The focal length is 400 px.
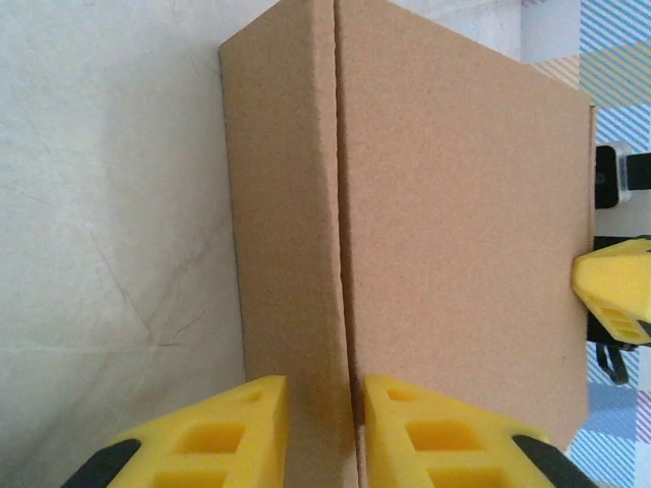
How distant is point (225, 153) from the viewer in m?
0.109

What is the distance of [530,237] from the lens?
152mm

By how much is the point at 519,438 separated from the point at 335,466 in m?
0.040

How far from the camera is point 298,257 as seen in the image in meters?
0.088

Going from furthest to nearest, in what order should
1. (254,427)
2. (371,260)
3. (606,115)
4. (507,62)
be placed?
(606,115)
(507,62)
(371,260)
(254,427)

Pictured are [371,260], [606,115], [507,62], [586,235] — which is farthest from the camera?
[606,115]

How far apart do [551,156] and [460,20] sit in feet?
0.644

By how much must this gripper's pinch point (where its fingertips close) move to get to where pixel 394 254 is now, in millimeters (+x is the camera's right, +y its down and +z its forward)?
(17, -33, 1)

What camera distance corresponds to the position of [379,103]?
88 mm

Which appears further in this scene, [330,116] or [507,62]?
[507,62]

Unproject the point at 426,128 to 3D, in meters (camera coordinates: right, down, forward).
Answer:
(0.027, -0.030, 0.101)

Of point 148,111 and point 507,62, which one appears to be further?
point 507,62

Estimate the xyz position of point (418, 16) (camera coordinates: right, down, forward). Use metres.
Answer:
(0.024, -0.055, 0.095)

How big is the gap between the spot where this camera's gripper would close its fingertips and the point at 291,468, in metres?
0.020

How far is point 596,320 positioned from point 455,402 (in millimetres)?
204

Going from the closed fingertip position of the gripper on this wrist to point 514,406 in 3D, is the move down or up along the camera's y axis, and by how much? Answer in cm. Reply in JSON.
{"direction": "down", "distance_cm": 2.5}

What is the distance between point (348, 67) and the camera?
0.265 ft

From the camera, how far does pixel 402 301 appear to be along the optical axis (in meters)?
0.097

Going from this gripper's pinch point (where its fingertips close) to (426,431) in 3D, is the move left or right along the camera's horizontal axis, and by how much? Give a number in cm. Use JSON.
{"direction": "right", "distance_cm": 1.8}

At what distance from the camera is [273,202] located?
0.092m

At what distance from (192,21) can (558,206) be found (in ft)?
0.522

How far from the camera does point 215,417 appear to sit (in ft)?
0.231

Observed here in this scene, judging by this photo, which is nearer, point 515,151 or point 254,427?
point 254,427

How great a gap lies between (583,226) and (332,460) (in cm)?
18.1

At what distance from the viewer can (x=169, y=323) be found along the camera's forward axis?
3.75 inches

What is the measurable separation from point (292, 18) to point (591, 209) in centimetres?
19.7

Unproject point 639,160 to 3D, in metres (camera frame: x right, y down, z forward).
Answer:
(0.201, -0.054, 0.248)
